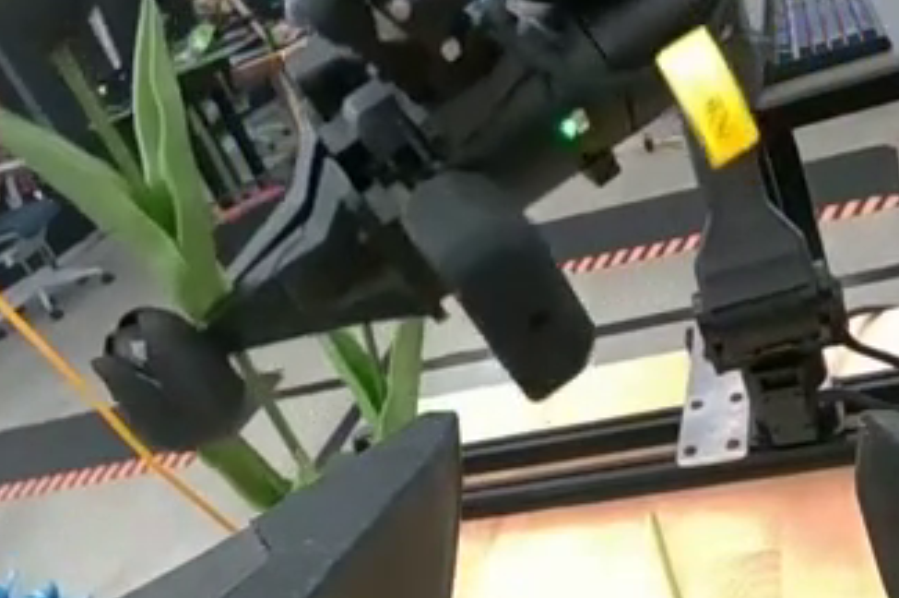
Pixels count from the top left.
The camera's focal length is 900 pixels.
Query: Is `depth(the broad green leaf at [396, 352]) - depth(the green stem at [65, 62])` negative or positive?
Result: Positive.
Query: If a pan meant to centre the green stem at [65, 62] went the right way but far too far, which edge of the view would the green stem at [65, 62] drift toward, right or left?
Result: Right.
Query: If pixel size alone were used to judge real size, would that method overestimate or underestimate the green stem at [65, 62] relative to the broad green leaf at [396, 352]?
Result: Overestimate.
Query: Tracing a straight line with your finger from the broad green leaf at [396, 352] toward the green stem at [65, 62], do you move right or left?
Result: Left.
